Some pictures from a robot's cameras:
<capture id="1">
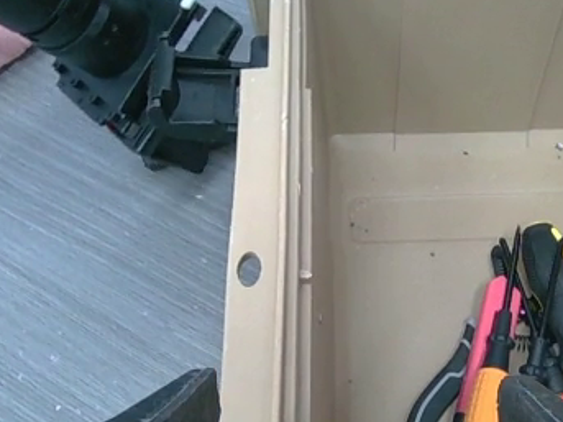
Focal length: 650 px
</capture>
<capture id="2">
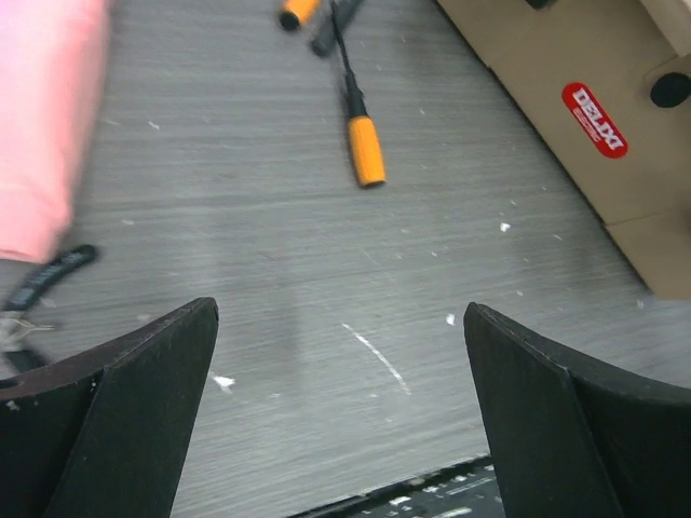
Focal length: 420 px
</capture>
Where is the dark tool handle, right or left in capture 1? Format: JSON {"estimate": "right"}
